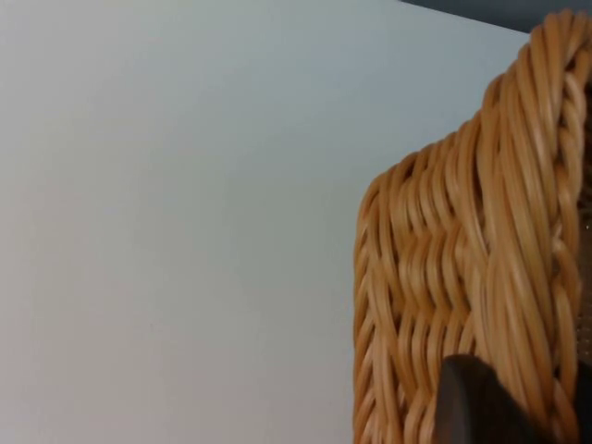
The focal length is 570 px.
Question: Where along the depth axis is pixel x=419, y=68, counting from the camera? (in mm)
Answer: 442 mm

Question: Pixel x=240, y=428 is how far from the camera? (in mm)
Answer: 301 mm

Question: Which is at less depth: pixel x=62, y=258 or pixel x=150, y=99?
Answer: pixel x=62, y=258

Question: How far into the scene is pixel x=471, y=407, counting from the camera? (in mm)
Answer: 94 mm

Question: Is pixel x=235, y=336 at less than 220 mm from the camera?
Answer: nope

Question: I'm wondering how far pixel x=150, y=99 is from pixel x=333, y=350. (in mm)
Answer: 180 mm

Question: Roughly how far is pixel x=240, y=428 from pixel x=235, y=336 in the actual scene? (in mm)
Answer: 48 mm

